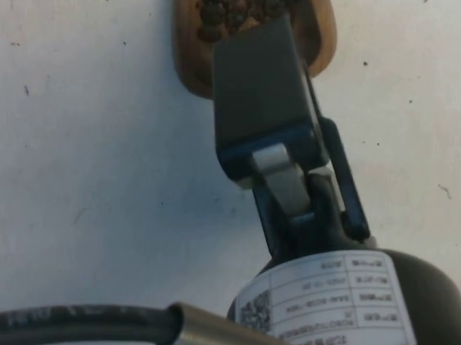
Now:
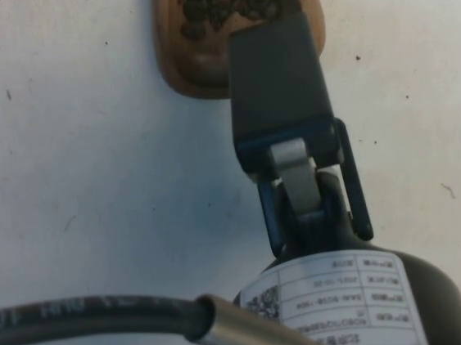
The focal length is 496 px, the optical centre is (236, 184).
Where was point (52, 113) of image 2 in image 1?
[69, 109]
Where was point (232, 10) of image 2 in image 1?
[248, 15]
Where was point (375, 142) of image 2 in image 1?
[377, 144]
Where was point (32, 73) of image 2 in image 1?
[51, 70]
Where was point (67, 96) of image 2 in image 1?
[84, 93]
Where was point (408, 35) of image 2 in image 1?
[414, 43]
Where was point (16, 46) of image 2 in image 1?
[37, 43]
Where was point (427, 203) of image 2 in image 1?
[425, 203]
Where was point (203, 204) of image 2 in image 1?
[210, 200]
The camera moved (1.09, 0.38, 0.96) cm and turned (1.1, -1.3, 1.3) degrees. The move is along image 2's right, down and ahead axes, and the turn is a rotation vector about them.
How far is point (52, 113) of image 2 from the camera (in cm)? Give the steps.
Same point in image 1: (69, 109)
Lens distortion: small
Without the rotation = (69, 109) rotated by (-1.1, 1.3, -1.3) degrees = (80, 123)
Parallax in x = 80 - 52 = 28 px
Pixels from centre = 80 - 236 = -156 px
Depth = (focal length * move right - pixels from centre * move ahead) / parallax = (496 * 1.09 - (-156) * 0.96) / 28 = (540.64 - (-149.76)) / 28 = 690.4 / 28 = 24.7 cm
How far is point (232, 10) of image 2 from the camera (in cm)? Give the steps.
Same point in image 1: (248, 15)
Lens distortion: small
Without the rotation = (248, 15) rotated by (-1.1, 1.3, -1.3) degrees = (255, 25)
Parallax in x = 255 - 232 = 23 px
Pixels from centre = 255 - 236 = 19 px
Depth = (focal length * move right - pixels from centre * move ahead) / parallax = (496 * 1.09 - 19 * 0.96) / 23 = (540.64 - 18.24) / 23 = 522.4 / 23 = 22.7 cm
